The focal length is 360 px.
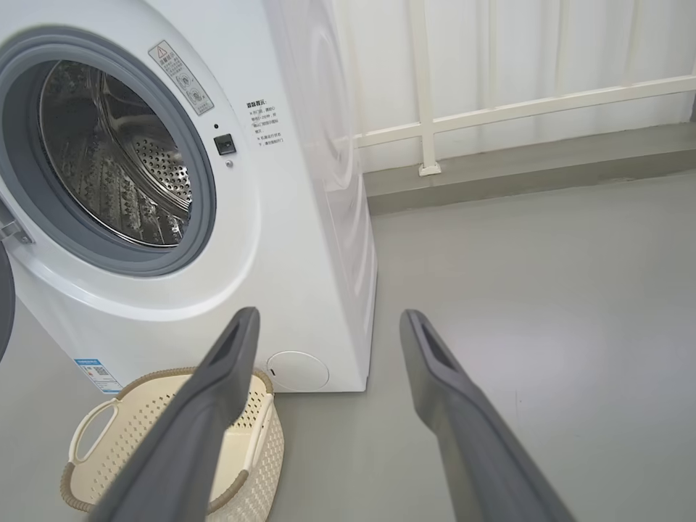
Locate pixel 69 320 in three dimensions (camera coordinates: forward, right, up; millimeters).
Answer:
(574, -483, -104)

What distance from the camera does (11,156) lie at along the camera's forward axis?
0.43 meters

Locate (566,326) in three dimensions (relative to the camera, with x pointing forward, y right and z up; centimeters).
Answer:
(65.5, 38.3, -11.6)

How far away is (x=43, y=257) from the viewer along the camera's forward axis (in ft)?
1.70

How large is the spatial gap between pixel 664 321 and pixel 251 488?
0.69 metres

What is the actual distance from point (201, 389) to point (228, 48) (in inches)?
13.95

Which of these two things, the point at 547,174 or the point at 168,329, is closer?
the point at 168,329

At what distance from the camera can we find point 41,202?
477 millimetres

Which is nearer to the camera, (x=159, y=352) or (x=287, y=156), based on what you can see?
(x=287, y=156)

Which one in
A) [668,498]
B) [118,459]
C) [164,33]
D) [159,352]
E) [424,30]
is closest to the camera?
[164,33]

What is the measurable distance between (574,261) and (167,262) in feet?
2.66

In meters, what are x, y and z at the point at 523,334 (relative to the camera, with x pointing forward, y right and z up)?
(0.660, 0.311, -0.131)

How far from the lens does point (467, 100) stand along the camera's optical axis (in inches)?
43.38

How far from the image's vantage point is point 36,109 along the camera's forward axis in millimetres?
449

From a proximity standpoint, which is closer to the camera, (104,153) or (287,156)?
(287,156)

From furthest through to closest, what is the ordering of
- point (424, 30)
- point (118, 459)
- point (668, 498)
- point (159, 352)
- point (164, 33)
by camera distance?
point (424, 30), point (159, 352), point (118, 459), point (668, 498), point (164, 33)

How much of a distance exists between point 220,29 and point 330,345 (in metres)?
0.41

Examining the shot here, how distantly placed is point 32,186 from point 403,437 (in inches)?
25.59

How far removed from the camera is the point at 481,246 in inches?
36.97

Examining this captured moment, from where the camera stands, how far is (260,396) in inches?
20.61

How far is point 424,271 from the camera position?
891mm

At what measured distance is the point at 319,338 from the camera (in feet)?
1.74

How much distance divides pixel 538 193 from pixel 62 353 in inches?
56.23
